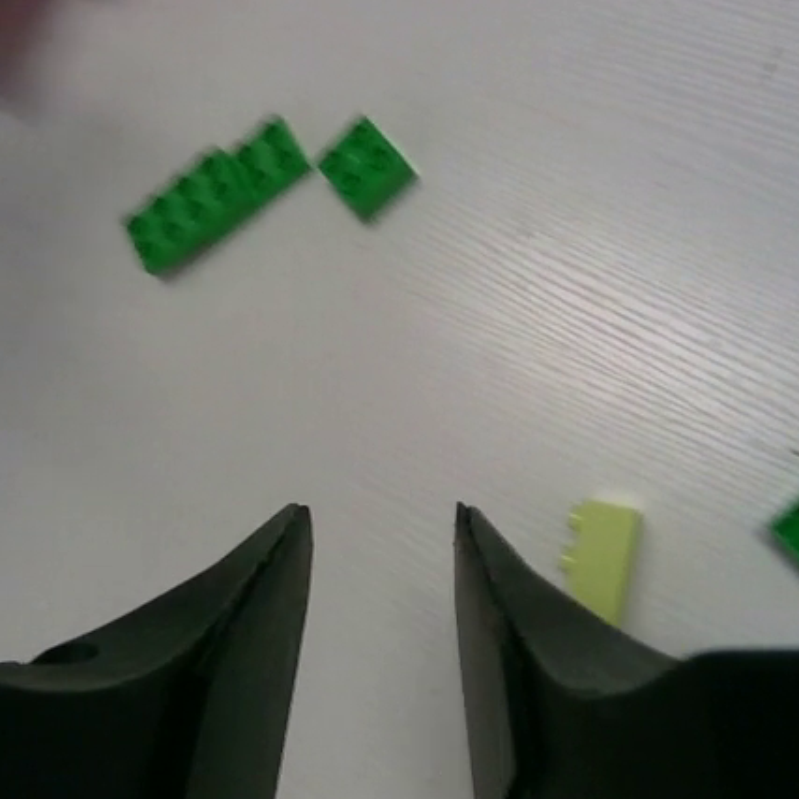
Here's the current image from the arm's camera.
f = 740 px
Prompt: If a robot asked for the leftmost of the small green brick @ 367,173 and the yellow-green lego @ 595,562 picked the small green brick @ 367,173, did it make a mistake?
Response: no

Prompt: To measure how far the yellow-green lego @ 595,562 is from the gripper, holding the tape's zero end at the gripper, which way would the tape run as seen from the camera, right or left?
Response: right

Prompt: With y measured upward from the image's bottom edge, which of the yellow-green lego @ 595,562 or the small green brick @ 367,173 comes first when sorting by y ascending?
Response: the yellow-green lego

